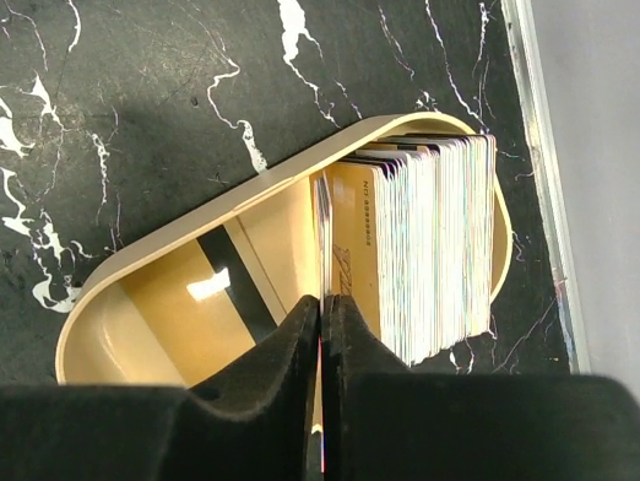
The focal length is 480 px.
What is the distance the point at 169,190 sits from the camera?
0.205 meters

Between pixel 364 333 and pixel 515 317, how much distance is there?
216 millimetres

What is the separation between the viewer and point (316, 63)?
21.4 centimetres

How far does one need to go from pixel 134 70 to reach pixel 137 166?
0.120 ft

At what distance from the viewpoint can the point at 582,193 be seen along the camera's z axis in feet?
0.996

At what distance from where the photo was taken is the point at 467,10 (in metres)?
0.234

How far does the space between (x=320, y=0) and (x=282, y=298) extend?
5.25 inches

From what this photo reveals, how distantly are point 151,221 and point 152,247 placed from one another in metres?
0.035

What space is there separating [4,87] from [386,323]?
16.4 cm

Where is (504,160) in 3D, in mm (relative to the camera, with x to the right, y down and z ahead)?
(102, -44, 260)

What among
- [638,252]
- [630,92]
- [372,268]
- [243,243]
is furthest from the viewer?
[638,252]

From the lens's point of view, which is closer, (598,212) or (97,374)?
(97,374)

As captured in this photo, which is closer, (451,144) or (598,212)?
(451,144)

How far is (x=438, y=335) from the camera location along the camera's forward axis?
19.8 centimetres

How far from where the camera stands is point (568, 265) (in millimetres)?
306

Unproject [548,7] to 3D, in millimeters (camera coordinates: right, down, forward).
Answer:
(126, -128, 259)

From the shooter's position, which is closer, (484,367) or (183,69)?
(183,69)

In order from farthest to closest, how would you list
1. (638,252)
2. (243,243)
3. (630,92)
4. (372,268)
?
(638,252), (630,92), (243,243), (372,268)

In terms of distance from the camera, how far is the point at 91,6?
0.596 ft

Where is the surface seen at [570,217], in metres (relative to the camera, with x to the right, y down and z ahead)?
(0.173, -0.016, 0.322)

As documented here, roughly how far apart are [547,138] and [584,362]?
6.26 inches

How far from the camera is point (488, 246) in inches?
7.96

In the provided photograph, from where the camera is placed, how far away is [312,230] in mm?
225
